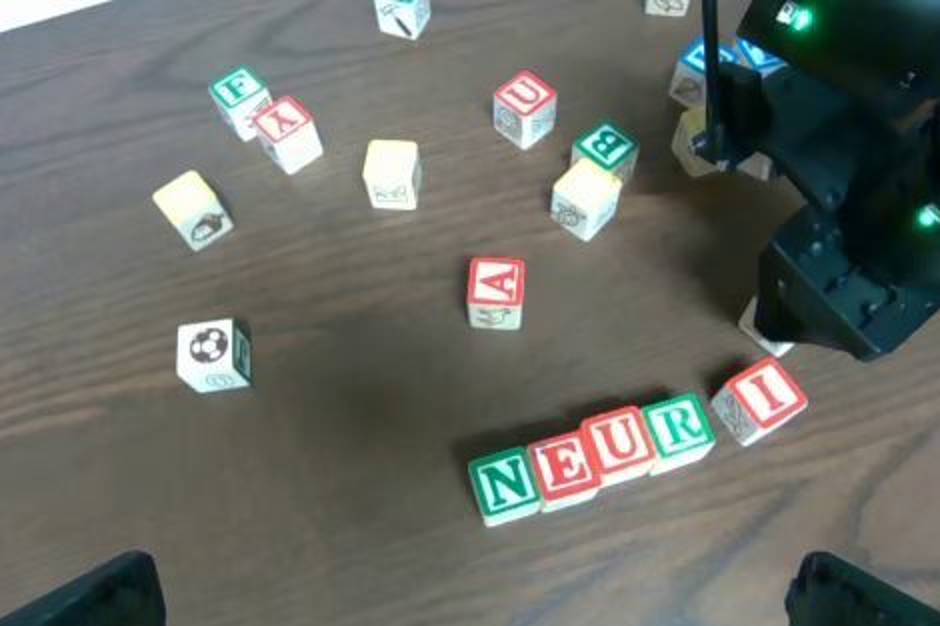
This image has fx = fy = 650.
Aligning the TCP with the green block at pixel column 501, row 477 requires a shift to the right.
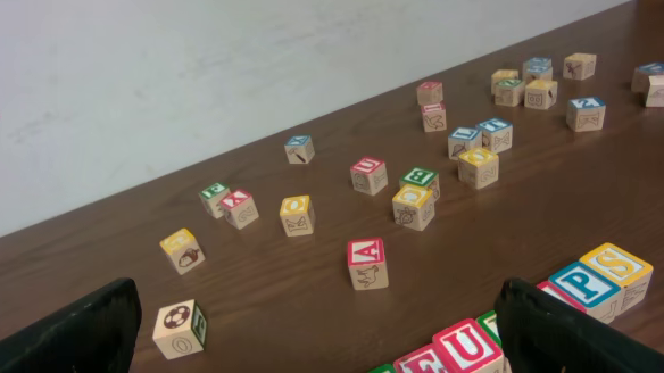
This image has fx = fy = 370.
Aligning the TCP with the cube at pixel column 365, row 263 requires a shift to the right.
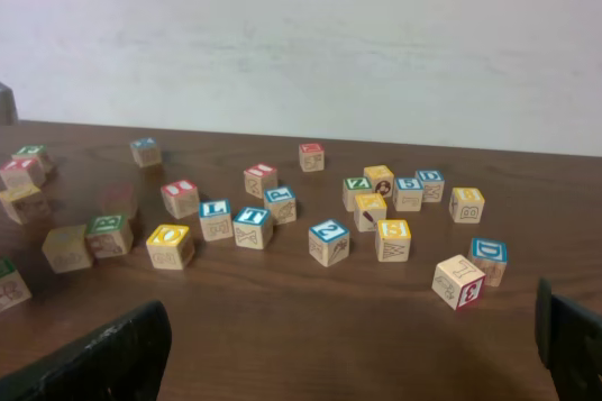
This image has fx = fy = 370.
Aligning the TCP with the wooden cube at pixel column 457, row 285 requires a shift to the right.
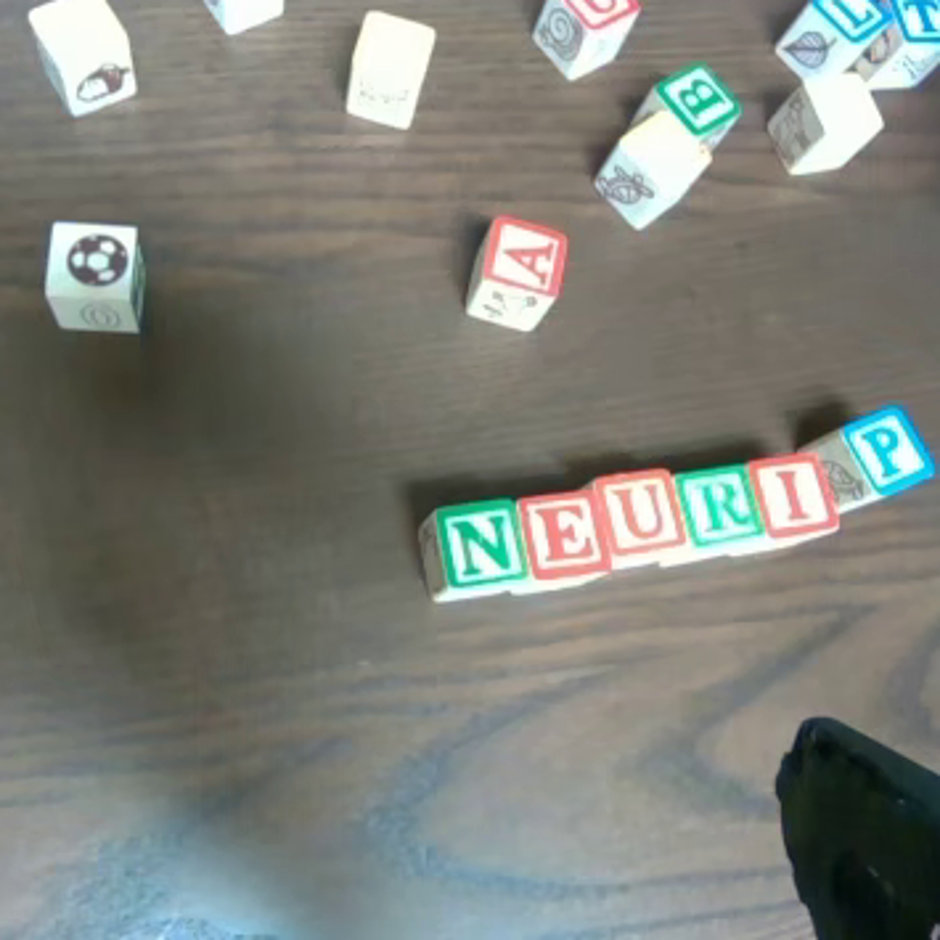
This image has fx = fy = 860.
Aligning the TCP with the green block at pixel column 718, row 507 requires a shift to the right.
